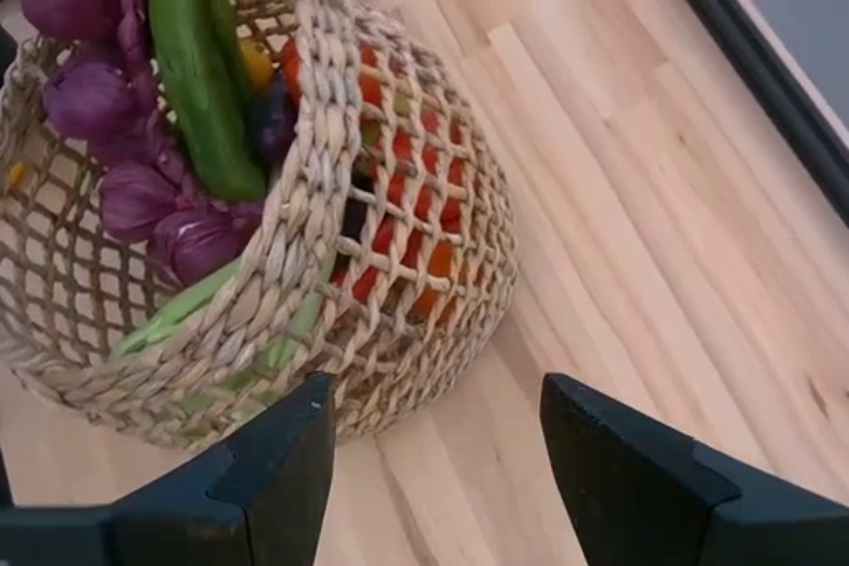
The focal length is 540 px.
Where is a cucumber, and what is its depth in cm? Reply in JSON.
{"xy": [194, 73], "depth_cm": 31.3}
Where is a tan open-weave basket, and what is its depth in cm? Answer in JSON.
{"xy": [58, 290], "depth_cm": 37.8}
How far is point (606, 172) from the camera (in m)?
0.437
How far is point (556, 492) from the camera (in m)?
0.401
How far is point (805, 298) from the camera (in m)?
0.396
